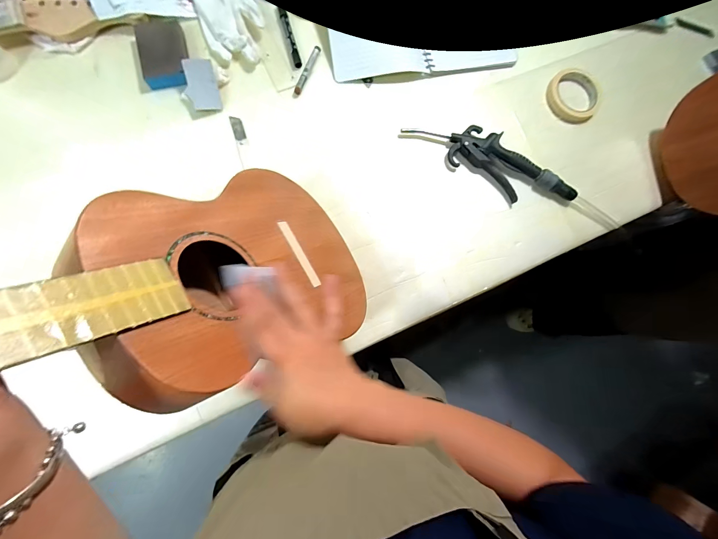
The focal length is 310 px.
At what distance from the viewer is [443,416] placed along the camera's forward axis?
283 mm

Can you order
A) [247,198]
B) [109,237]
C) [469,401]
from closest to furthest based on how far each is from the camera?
[109,237] < [247,198] < [469,401]

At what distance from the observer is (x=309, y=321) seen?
28.6 cm

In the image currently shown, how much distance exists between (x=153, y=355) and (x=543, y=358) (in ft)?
4.400

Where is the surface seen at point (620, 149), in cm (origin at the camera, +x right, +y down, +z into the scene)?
(48.6, -22.3, 58.0)

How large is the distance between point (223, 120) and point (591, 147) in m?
0.661

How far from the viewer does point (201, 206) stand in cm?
29.3

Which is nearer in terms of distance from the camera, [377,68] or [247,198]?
[247,198]

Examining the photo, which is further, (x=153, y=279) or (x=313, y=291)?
(x=313, y=291)

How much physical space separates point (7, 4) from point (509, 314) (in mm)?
1474

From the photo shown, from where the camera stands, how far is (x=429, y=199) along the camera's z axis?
0.540 m

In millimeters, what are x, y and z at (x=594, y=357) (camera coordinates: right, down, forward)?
(872, 327, 1159)

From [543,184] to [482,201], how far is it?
0.108 m

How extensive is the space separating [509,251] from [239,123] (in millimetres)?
501

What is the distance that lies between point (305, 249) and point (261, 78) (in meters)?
0.344

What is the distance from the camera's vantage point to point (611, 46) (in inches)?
24.24

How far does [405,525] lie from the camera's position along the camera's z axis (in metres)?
0.162

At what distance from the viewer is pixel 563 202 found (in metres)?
0.548

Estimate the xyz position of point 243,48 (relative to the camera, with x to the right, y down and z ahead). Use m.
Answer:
(-0.189, -0.362, 0.512)

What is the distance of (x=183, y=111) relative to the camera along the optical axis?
0.506 meters

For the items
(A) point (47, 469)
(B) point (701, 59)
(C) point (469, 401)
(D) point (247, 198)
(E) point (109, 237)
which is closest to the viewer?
(A) point (47, 469)

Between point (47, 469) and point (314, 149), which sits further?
point (314, 149)

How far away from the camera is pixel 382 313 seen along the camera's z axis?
1.638 ft
